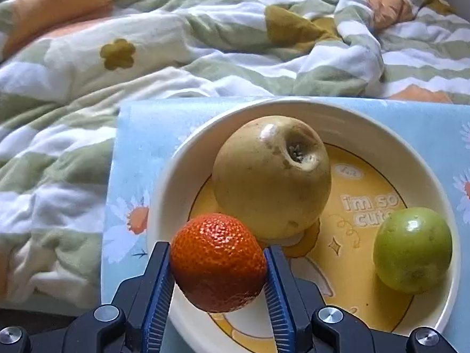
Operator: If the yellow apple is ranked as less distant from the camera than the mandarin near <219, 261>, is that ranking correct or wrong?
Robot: wrong
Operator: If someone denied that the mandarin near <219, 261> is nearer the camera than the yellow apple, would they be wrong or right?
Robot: wrong
